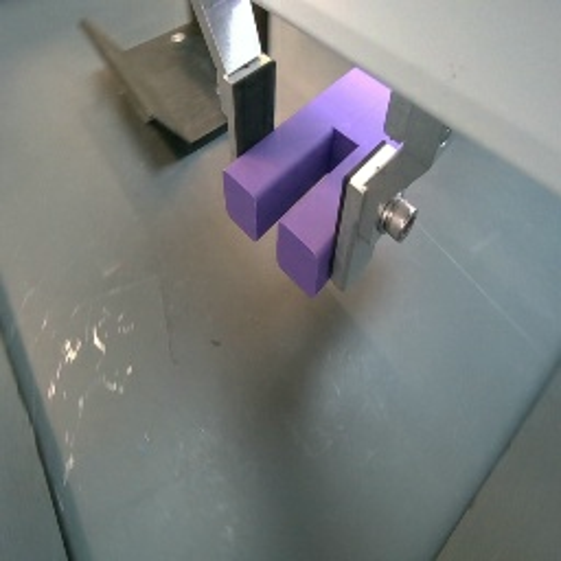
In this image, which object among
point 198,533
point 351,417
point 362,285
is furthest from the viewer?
point 362,285

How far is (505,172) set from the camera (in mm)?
276

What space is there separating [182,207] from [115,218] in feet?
0.154

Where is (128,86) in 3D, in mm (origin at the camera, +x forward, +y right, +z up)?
(242, -104, 105)

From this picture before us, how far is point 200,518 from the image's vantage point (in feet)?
0.534

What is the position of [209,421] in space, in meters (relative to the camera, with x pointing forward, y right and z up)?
(0.182, -0.034, -0.056)

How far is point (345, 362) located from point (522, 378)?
0.345 feet

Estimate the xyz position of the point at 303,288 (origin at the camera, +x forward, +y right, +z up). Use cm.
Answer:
(14.0, 1.2, -0.2)

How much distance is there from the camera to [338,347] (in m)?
0.204

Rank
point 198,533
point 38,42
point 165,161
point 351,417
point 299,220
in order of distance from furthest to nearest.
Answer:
point 38,42 > point 165,161 > point 351,417 > point 198,533 > point 299,220

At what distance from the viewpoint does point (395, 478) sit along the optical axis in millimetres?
174

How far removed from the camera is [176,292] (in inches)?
8.47

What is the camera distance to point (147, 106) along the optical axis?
0.241 meters

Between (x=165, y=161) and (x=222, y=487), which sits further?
(x=165, y=161)

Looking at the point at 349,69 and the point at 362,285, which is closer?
the point at 362,285

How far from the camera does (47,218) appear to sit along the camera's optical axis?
237 mm

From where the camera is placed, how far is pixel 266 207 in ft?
0.485

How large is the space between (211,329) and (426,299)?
5.39 inches

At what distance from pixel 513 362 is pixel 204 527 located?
7.44 inches

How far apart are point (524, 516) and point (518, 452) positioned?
0.097ft

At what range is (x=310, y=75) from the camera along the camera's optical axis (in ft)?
1.056

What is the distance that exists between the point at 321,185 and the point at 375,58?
0.237 feet

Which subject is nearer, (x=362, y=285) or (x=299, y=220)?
(x=299, y=220)
